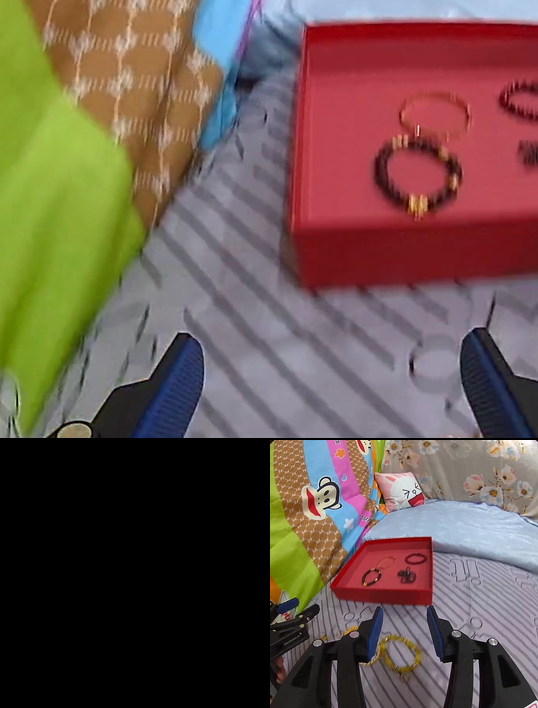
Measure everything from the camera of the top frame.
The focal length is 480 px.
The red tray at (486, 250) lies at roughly 8 in from the camera.
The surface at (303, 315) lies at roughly 9 in from the camera.
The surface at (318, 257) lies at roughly 9 in from the camera.
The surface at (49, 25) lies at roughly 10 in from the camera.
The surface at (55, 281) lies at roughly 9 in from the camera.
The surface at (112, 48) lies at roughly 11 in from the camera.
